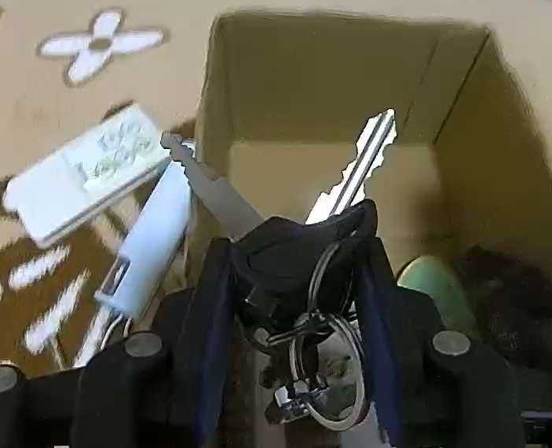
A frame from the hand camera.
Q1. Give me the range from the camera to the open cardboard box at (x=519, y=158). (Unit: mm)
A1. 203

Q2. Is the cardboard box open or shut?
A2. Open

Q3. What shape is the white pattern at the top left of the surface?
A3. A four-petalled flower

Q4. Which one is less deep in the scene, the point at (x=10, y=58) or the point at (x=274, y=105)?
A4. point at (x=274, y=105)

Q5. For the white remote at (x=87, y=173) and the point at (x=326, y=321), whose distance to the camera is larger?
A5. white remote at (x=87, y=173)

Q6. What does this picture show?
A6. A gripper holds a bunch of keys over a cardboard box, with two pale objects lying on a patterned brown and tan surface beside it.

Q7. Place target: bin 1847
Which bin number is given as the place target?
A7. The place target is bin 1847.

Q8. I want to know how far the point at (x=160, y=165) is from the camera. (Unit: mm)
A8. 294

